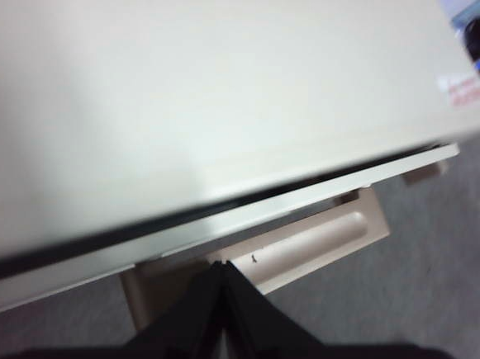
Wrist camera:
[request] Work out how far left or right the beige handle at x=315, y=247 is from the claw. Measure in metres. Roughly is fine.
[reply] Right by 0.04 m
